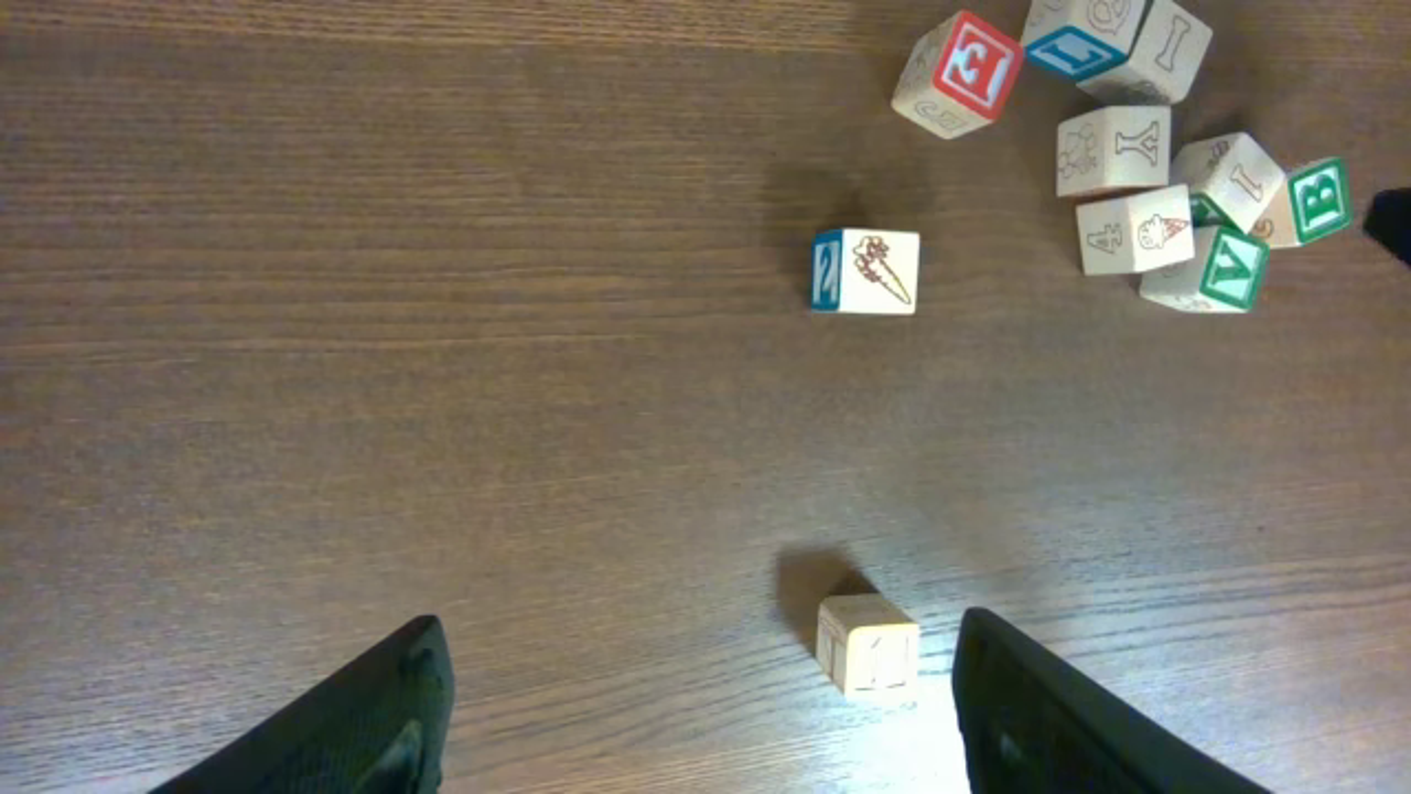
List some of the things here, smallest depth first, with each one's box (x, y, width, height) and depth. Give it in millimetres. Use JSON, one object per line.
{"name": "wooden alphabet block", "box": [893, 11, 130, 128], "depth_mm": 256}
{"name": "wooden alphabet block", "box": [811, 229, 108, 86], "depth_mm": 258}
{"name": "wooden alphabet block", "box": [1078, 0, 135, 106], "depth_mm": 276}
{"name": "wooden alphabet block", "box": [1056, 106, 115, 90], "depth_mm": 276}
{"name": "wooden alphabet block", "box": [816, 596, 103, 103], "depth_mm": 278}
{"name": "wooden alphabet block", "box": [1076, 185, 119, 91], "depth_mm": 284}
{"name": "wooden alphabet block", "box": [1171, 132, 114, 102], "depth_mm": 290}
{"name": "wooden alphabet block", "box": [1140, 227, 130, 86], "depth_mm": 295}
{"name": "wooden alphabet block", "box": [1250, 159, 104, 90], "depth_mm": 303}

